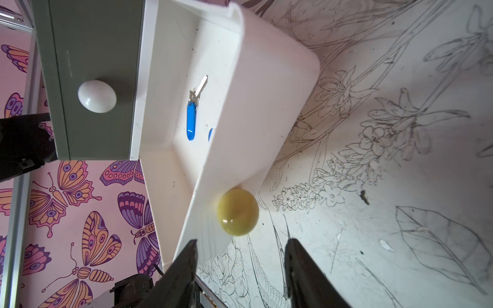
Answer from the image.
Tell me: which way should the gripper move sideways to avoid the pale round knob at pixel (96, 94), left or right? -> Right.
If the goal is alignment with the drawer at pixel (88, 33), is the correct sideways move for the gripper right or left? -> Left.
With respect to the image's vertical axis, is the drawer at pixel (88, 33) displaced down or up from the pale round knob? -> Up.
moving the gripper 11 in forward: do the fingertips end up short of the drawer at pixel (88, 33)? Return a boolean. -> False
